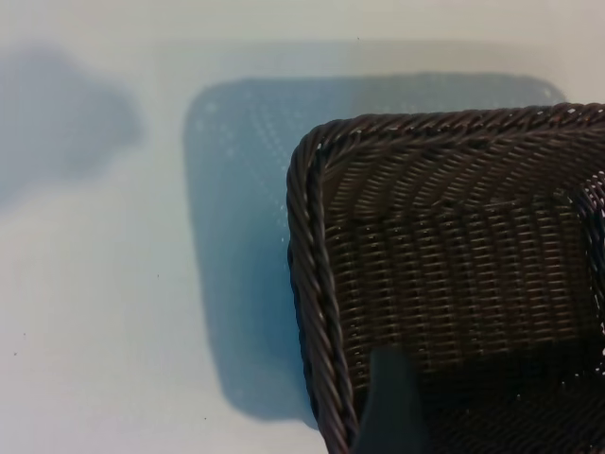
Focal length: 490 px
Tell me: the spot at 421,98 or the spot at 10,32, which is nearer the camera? the spot at 10,32
